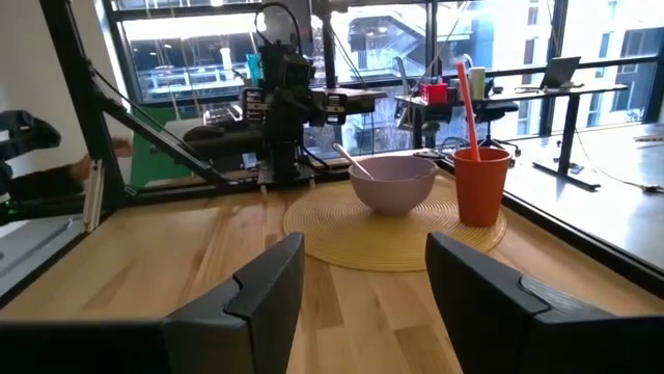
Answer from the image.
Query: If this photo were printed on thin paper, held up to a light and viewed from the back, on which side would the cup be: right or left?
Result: left
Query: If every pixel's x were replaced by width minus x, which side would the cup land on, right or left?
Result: left
